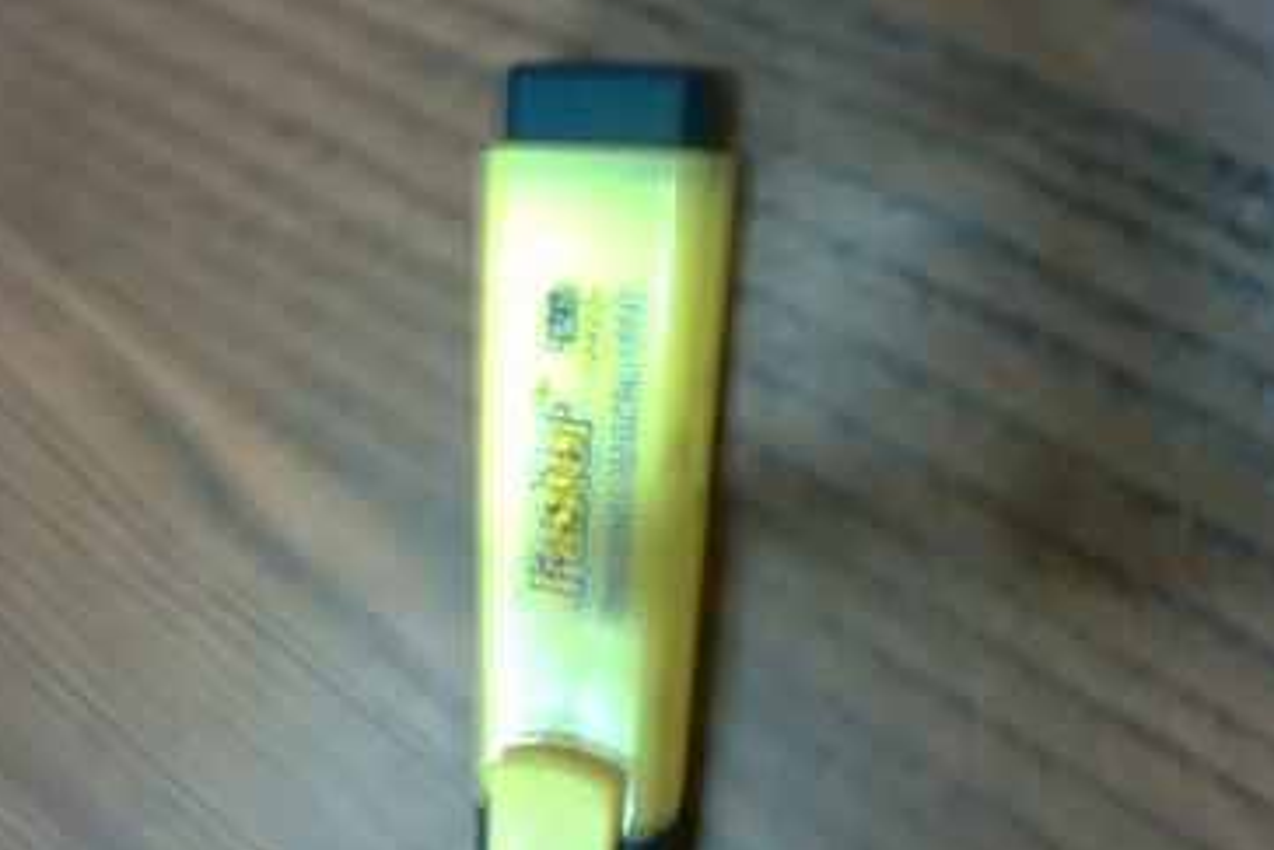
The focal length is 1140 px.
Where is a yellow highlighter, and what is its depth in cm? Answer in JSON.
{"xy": [610, 180], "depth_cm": 11.1}
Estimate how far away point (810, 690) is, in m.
0.132
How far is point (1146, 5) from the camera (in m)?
0.104
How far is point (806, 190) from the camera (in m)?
0.118
